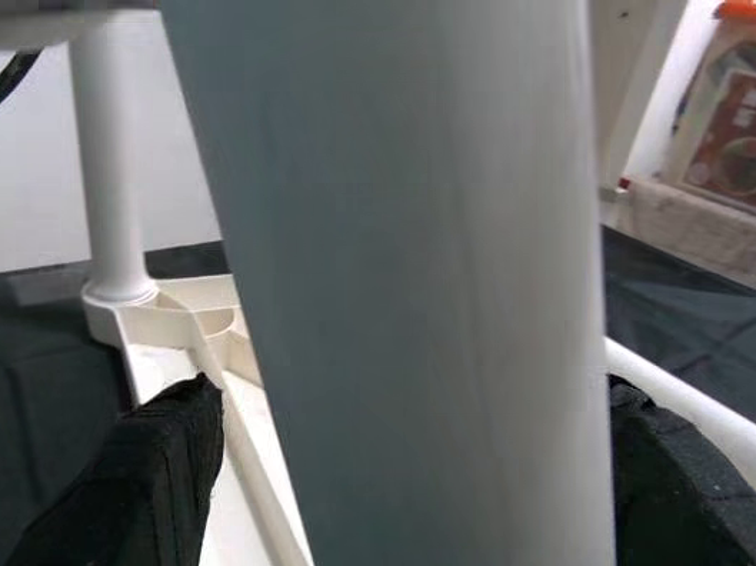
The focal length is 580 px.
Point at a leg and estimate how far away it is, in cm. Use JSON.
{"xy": [408, 358], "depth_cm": 5.4}
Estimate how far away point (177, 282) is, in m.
0.453
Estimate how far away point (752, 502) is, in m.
0.066
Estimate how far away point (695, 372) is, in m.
0.554
